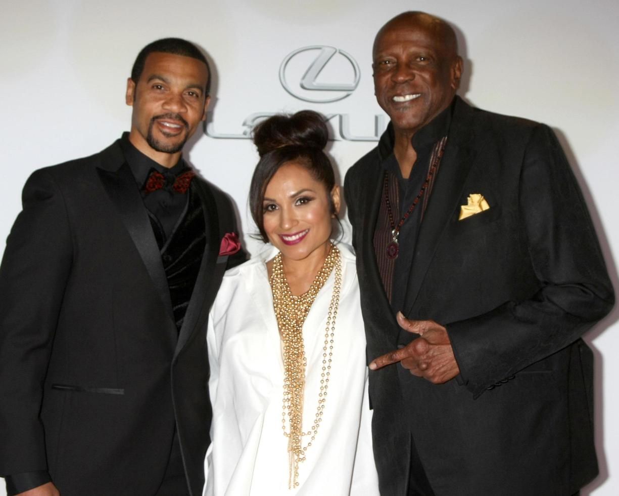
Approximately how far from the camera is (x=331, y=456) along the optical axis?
88.8 inches

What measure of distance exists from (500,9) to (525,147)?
6.70ft

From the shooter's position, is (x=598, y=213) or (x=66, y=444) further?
(x=598, y=213)

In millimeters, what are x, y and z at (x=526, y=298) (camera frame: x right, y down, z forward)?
(634, 148, 1978)

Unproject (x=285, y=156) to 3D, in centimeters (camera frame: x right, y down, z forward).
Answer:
(-9, -34, 251)

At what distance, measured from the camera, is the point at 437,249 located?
2002 mm

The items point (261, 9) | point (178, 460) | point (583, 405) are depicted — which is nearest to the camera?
point (583, 405)

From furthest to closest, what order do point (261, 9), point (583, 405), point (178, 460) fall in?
point (261, 9) > point (178, 460) > point (583, 405)

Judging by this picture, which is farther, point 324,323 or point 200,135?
point 200,135

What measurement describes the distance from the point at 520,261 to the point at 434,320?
30 cm

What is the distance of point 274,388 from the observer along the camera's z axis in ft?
7.64

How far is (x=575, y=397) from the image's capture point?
2.07 meters

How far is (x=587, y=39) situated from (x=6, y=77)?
3.06 meters

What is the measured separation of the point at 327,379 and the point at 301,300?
329 millimetres

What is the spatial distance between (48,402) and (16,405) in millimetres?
145

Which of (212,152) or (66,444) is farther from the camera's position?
(212,152)

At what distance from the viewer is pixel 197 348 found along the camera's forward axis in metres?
2.52

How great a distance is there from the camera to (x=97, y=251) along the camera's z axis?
7.53 feet

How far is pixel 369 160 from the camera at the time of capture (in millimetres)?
2551

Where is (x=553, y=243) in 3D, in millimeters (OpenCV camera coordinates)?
(671, -13, 1867)

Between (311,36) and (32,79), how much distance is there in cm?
142

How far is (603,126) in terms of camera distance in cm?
375

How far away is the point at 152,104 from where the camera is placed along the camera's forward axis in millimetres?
2514
